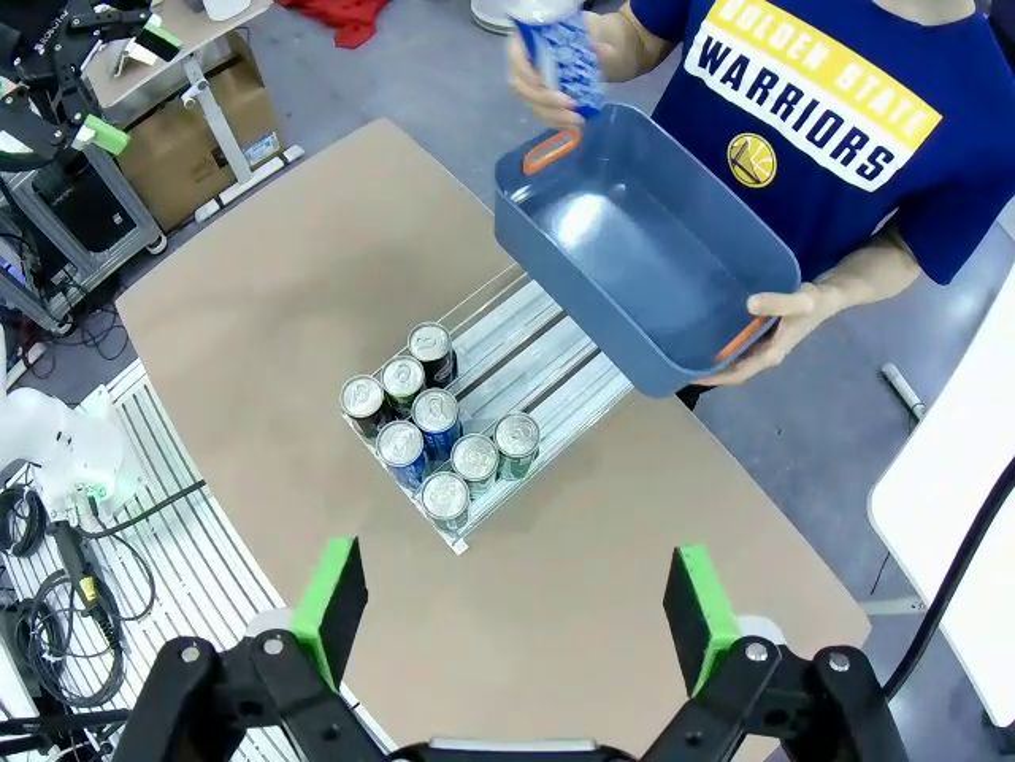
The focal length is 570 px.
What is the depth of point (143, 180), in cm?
160.6
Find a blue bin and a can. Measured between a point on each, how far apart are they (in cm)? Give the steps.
Blue bin: at (654, 254), depth ≈ 60.3 cm
Can: at (400, 440), depth ≈ 61.0 cm
Offset in the image plane ≈ 34.4 cm
Depth offset = 61.0 - 60.3 = 0.7 cm
Straight-line distance = √(offset in the image plane² + depth offset²) = √(34.4² + 0.7²) = 34.4 cm
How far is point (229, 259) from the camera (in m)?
0.85
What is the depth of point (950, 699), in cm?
140.8
